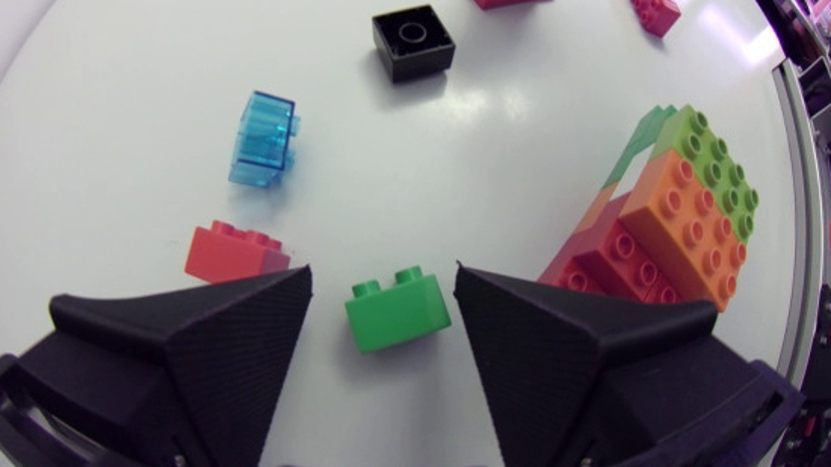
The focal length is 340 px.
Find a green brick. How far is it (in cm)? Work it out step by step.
Position in the image: (395, 315)
Endpoints: (349, 322), (440, 293)
Span in the image = √((440 - 349)² + (322 - 293)²) = 96 px
Actual span ≈ 3.2 cm
Distance = focal length × actual span / span in the image = 340 × 3.2 / 96 = 11.3 cm
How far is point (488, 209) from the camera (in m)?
0.147
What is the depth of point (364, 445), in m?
0.116
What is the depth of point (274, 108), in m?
0.134
